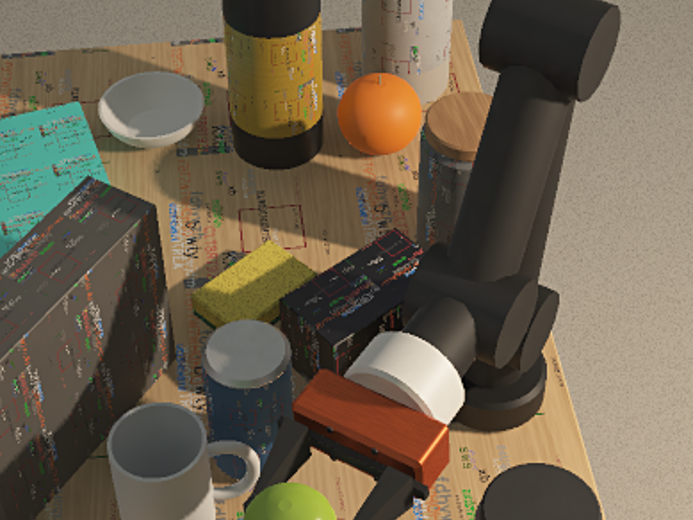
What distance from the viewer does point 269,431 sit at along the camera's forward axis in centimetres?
109.8

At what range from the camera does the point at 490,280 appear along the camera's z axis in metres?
1.00

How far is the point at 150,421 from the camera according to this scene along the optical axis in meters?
1.08

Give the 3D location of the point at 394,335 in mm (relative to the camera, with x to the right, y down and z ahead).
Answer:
(32, 50, 973)

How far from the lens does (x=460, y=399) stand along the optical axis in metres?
0.97

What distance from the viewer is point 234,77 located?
1332 mm

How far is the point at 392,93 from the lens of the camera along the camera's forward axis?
1357 millimetres

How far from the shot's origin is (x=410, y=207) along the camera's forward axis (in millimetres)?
1354

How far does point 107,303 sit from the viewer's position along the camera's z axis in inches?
43.02

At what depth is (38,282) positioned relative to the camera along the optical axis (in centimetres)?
104.5
